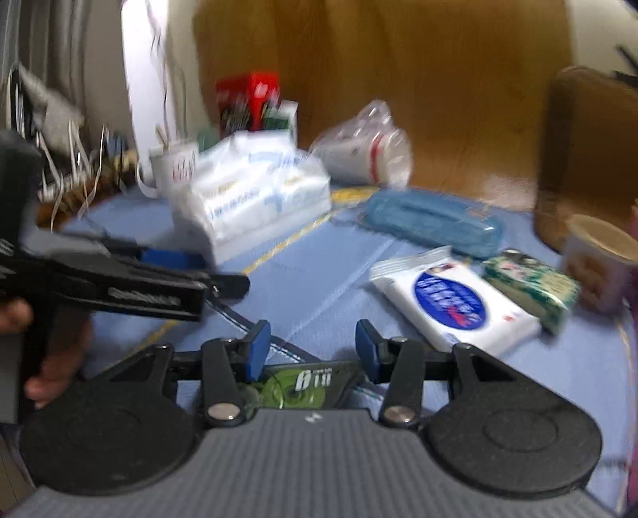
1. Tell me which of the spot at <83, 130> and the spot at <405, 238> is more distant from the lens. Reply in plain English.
Of the two, the spot at <83, 130> and the spot at <405, 238>, the farther is the spot at <83, 130>.
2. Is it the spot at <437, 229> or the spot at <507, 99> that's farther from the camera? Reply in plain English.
In terms of distance to the camera, between the spot at <437, 229> and the spot at <507, 99> the larger belongs to the spot at <507, 99>.
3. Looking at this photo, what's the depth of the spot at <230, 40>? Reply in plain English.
The spot at <230, 40> sits 48cm from the camera.
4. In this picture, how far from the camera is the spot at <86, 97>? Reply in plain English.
In this image, the depth of the spot at <86, 97> is roughly 65cm.
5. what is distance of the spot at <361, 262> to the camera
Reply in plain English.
From where the picture was taken, the spot at <361, 262> is about 22cm away.
